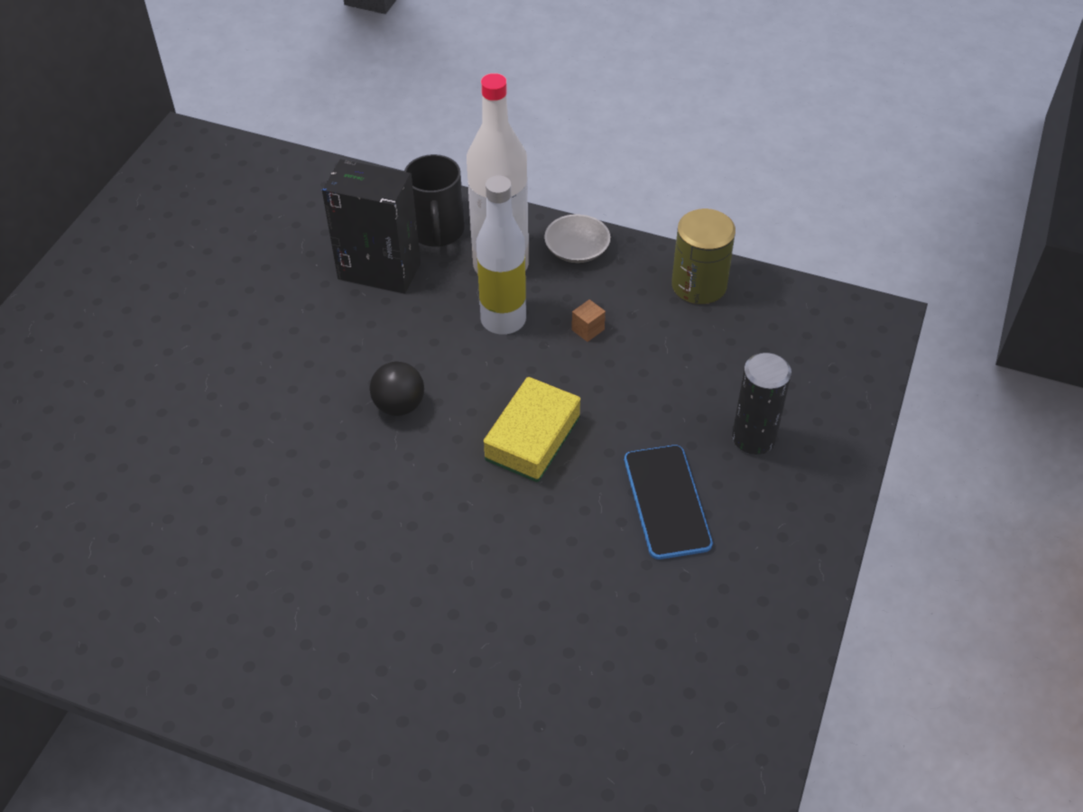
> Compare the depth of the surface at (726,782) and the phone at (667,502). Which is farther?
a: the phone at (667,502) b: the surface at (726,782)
a: the phone at (667,502)
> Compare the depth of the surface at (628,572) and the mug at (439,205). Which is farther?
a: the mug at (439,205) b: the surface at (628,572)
a: the mug at (439,205)
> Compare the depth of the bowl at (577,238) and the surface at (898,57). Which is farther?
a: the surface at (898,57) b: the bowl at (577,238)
a: the surface at (898,57)
